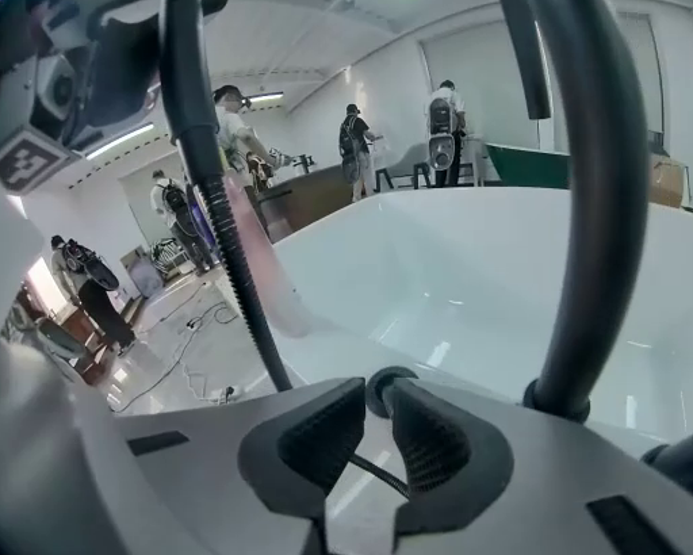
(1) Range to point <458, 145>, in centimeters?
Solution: 213.8
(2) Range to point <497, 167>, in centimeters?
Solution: 198.0
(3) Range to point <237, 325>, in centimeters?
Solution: 150.0
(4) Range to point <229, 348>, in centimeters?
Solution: 127.9
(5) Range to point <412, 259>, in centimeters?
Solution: 85.0
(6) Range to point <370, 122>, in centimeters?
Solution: 344.8
